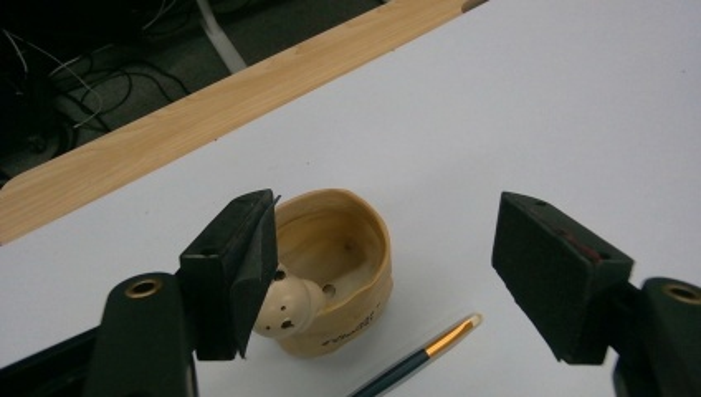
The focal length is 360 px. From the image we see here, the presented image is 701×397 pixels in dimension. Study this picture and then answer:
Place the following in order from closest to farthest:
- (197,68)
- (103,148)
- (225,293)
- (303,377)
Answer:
(225,293) → (303,377) → (103,148) → (197,68)

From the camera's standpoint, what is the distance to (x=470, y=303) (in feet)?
0.777

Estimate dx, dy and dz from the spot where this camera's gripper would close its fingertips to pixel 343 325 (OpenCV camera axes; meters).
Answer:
(-0.014, 0.058, 0.073)

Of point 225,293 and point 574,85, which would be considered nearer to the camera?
point 225,293

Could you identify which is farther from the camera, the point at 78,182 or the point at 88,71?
the point at 88,71

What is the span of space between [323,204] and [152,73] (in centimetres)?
163.6

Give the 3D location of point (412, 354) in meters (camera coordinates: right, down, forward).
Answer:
(0.038, 0.096, 0.221)

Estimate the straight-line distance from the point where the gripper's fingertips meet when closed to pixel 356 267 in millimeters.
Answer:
140

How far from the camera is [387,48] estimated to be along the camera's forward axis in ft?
1.330

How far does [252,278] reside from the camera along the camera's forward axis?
80mm

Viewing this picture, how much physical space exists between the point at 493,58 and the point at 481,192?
0.159 metres

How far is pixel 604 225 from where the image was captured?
257mm

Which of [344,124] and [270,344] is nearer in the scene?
[270,344]

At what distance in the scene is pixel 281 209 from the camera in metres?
0.197

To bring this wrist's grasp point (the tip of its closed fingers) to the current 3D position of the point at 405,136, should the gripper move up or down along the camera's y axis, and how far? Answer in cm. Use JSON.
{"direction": "up", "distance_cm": 6.2}

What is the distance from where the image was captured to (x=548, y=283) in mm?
78

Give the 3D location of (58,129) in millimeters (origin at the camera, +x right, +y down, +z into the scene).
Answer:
(-1128, -267, 1373)

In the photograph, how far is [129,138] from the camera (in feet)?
1.202

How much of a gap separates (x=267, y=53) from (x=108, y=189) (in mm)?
1301

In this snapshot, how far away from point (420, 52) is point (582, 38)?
0.535ft

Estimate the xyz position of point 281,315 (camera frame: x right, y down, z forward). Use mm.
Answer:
(-28, 47, 145)

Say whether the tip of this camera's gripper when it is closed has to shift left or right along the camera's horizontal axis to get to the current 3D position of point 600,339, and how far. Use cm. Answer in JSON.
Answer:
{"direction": "right", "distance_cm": 3.9}

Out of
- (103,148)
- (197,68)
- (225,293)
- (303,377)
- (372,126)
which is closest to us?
(225,293)

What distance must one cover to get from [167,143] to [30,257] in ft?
0.478

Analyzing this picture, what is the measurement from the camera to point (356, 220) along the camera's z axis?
0.213m

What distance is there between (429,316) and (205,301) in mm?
191

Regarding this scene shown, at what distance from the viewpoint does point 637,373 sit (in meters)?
0.060
